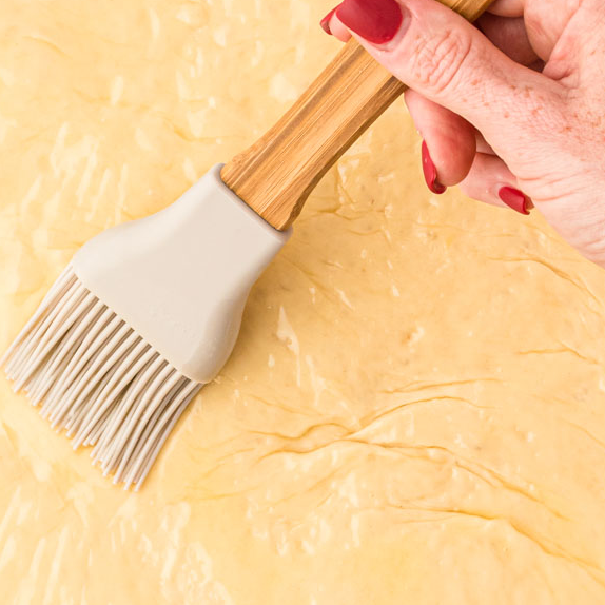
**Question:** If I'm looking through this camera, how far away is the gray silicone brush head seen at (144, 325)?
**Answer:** 38 centimetres

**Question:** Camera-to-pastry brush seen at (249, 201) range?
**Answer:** 37 centimetres

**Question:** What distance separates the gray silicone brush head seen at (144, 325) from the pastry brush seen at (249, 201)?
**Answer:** 4 centimetres

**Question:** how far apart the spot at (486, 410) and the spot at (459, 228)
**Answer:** 5 centimetres

